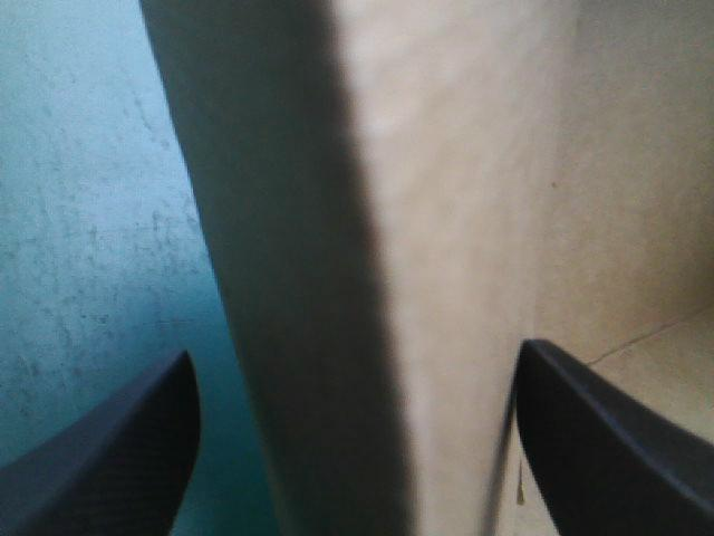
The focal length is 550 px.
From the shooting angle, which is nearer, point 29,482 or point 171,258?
point 29,482

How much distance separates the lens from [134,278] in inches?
11.99

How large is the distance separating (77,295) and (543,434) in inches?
10.16

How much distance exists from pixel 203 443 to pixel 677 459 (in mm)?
266

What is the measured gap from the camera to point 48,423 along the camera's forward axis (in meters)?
0.27

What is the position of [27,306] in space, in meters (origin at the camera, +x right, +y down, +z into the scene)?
(-0.163, 0.033, 0.279)

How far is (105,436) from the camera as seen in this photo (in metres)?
0.08

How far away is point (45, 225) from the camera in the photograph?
0.962ft

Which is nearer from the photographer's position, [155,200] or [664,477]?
[664,477]

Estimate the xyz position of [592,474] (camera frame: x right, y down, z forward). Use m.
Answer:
(0.038, 0.037, 0.088)

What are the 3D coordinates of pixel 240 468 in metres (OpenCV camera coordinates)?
(-0.061, 0.123, 0.300)

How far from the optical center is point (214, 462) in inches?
11.64

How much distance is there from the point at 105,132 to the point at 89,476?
0.28m

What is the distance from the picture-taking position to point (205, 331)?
1.026 ft

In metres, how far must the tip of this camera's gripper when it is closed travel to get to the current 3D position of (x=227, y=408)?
0.21

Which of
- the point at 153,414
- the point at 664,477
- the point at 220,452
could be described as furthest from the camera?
the point at 220,452

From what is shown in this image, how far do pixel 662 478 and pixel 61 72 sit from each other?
0.35 metres

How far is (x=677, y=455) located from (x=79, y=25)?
1.193 ft

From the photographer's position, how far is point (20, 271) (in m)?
0.28

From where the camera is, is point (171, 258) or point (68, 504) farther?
point (171, 258)

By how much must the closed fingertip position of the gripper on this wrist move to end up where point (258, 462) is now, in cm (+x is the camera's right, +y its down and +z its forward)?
(-5.3, 9.1, 18.5)

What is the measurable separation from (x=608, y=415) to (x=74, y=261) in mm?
280

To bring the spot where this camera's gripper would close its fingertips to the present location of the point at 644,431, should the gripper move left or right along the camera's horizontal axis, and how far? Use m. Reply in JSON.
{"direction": "right", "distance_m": 0.041}

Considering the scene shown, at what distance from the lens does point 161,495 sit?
0.10 meters

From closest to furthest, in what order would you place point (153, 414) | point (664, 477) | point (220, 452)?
point (664, 477)
point (153, 414)
point (220, 452)

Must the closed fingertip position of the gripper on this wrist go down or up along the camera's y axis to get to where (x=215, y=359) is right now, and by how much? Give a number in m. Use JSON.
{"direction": "down", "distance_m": 0.035}

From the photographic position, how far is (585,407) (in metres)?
0.09
